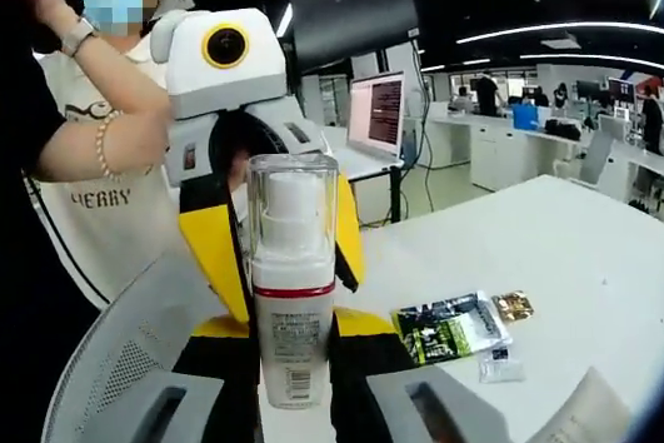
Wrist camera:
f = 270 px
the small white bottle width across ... 2.7 centimetres
